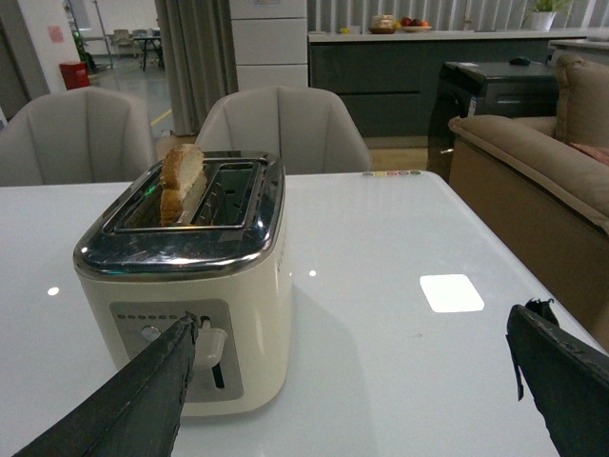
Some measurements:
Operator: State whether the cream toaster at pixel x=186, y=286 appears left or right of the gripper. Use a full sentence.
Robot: In the photo, the cream toaster at pixel x=186, y=286 is found to the left of the gripper.
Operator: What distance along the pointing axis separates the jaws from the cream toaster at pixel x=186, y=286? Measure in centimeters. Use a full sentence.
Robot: The cream toaster at pixel x=186, y=286 lies ahead of the gripper tips, along the gripper axis, by 12.5 cm.
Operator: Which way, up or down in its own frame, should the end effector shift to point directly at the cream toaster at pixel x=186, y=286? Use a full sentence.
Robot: For pointing at the cream toaster at pixel x=186, y=286, the required vertical shift in gripper coordinates is down.
